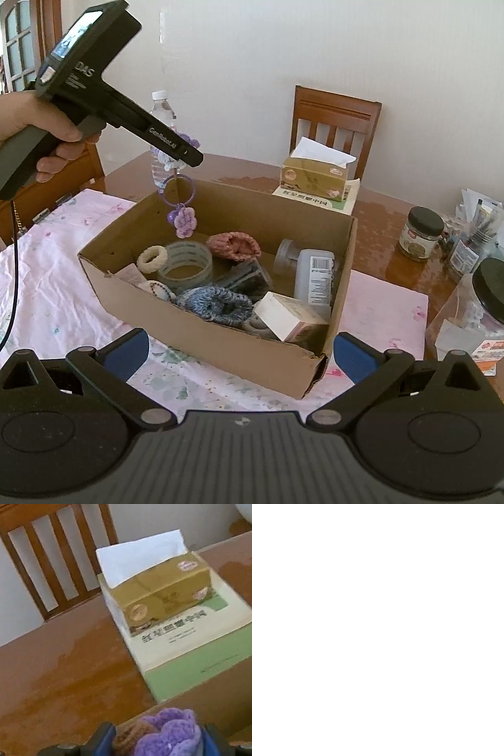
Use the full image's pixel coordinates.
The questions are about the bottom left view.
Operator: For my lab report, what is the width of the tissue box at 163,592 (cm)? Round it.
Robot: I'd put it at 7 cm.
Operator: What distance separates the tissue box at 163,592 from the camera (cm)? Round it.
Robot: The tissue box at 163,592 sits about 44 cm away.
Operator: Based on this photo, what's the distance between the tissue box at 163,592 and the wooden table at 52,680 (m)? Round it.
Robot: Straight line: 0.20 m.
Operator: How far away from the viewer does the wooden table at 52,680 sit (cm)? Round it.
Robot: The depth is 47 cm.
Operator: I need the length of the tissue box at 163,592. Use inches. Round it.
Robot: 5 in.
